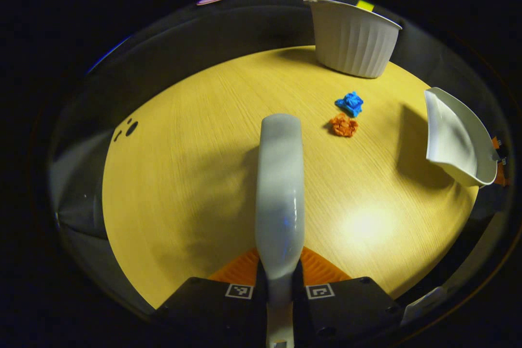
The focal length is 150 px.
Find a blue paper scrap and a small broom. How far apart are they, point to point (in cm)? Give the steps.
Blue paper scrap: at (349, 104), depth ~ 18.9 cm
Small broom: at (279, 183), depth ~ 10.7 cm
Offset in the image plane ~ 16.8 cm
Depth offset = 18.9 - 10.7 = 8.2 cm
Distance = sqrt(offset in the image plane**2 + depth offset**2) = sqrt(16.8**2 + 8.2**2) = 18.7 cm
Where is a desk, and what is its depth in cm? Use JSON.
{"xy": [185, 169], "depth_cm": 19.0}
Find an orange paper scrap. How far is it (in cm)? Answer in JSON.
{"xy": [344, 125], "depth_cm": 17.1}
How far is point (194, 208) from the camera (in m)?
0.169
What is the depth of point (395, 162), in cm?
16.6
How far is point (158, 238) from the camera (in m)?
0.157
